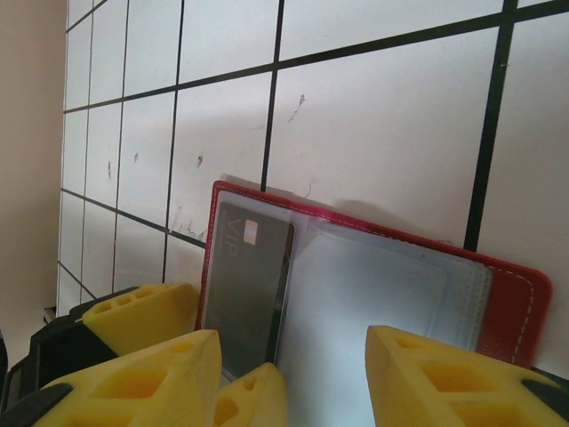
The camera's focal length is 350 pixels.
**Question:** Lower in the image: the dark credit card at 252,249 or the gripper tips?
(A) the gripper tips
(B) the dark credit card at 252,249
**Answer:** A

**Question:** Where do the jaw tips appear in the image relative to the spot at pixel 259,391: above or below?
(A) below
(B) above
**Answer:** B

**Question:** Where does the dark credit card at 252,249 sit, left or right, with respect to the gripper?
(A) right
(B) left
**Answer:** B

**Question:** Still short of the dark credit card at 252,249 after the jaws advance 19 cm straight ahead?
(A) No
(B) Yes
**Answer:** A

